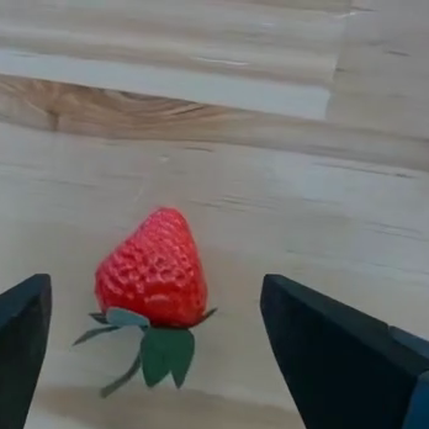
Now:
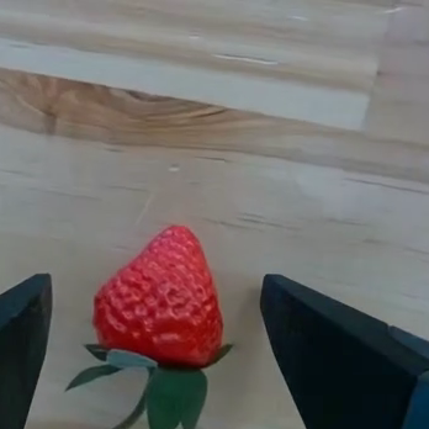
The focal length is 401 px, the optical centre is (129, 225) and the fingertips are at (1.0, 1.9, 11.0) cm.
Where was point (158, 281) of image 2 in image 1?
[148, 252]
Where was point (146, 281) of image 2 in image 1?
[138, 252]
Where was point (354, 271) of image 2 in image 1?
[326, 245]
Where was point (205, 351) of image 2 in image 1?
[190, 310]
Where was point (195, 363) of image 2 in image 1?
[182, 319]
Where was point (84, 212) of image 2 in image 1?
[86, 199]
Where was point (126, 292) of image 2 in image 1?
[121, 262]
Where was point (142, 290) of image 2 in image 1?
[135, 260]
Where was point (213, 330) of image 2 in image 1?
[197, 293]
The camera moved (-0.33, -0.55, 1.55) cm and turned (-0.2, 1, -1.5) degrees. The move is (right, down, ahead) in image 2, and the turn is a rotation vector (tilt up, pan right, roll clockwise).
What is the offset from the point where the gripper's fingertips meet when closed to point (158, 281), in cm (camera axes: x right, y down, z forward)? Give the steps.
Same point in image 1: (148, 252)
Lens distortion: small
Corrected for the turn = (148, 252) rotated by (0.2, -1, 1.5) degrees = (140, 251)
Parallax in y = 251 - 281 = -30 px
Pixels from centre = 251 - 225 = 26 px
Depth = (focal length * move down - pixels from centre * move ahead) / parallax = (401 * (-0.55) - 26 * 1.55) / (-30) = (-220.55 - 40.3) / (-30) = -260.85 / (-30) = 8.7 cm
Right of the camera = (x - centre x) * depth / focal length = (158 - 129) * 8.7 / 401 = 0.6 cm
Down from the camera = (y - centre y) * depth / focal length = (281 - 225) * 8.7 / 401 = 1.2 cm
Offset = (right, down, depth) - fingertips = (0.6, 1.2, 8.7) - (1.0, 1.9, 11.0) = (-0.4, -0.7, -2.3) cm
Would the fingertips close on that exact spot? maybe
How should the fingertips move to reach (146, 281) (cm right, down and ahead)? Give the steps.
Same point in image 1: (138, 252)
Lens distortion: small
Corrected for the turn = (138, 252) rotated by (0.2, -1, 1.5) degrees = (130, 251)
Parallax in y = 251 - 281 = -30 px
Pixels from centre = 251 - 225 = 26 px
Depth = (focal length * move down - pixels from centre * move ahead) / parallax = (401 * (-0.55) - 26 * 1.55) / (-30) = (-220.55 - 40.3) / (-30) = -260.85 / (-30) = 8.7 cm
Right of the camera = (x - centre x) * depth / focal length = (146 - 129) * 8.7 / 401 = 0.4 cm
Down from the camera = (y - centre y) * depth / focal length = (281 - 225) * 8.7 / 401 = 1.2 cm
Offset = (right, down, depth) - fingertips = (0.4, 1.2, 8.7) - (1.0, 1.9, 11.0) = (-0.6, -0.7, -2.3) cm
Would the fingertips close on that exact spot? maybe
